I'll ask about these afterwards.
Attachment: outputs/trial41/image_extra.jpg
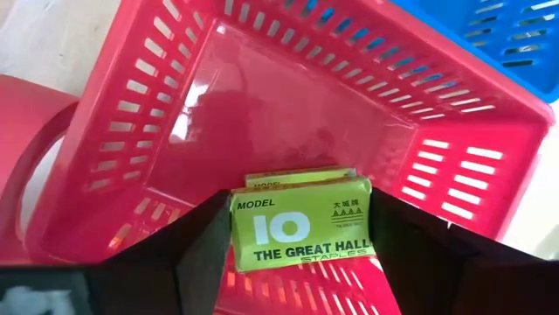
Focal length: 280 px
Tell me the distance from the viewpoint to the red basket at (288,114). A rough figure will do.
about 14 cm

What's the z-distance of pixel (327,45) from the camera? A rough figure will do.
about 12 cm

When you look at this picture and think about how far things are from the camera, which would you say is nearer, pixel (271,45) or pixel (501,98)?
pixel (501,98)

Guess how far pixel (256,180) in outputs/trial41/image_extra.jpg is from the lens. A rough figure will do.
about 13 cm

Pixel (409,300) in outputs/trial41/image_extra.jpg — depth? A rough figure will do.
about 8 cm

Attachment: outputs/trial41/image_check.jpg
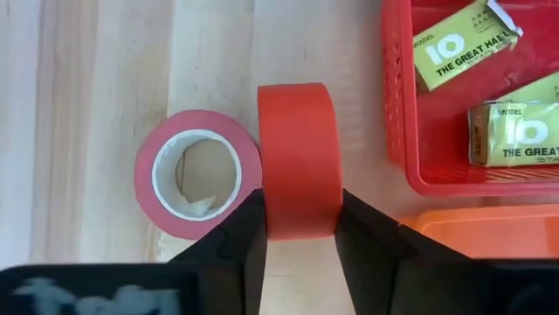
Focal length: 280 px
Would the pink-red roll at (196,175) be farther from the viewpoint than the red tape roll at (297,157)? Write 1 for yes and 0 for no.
1

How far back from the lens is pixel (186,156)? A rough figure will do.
about 16 cm

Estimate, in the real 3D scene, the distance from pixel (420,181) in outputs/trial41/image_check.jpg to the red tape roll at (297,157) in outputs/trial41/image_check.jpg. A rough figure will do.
about 5 cm

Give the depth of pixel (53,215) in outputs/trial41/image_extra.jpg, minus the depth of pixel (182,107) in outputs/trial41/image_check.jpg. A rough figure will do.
-8 cm

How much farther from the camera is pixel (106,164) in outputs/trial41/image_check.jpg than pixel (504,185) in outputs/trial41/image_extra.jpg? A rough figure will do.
4 cm

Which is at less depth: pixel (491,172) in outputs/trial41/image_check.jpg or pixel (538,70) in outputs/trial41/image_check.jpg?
pixel (491,172) in outputs/trial41/image_check.jpg

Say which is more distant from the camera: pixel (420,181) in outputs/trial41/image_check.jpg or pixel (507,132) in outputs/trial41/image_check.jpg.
pixel (507,132) in outputs/trial41/image_check.jpg

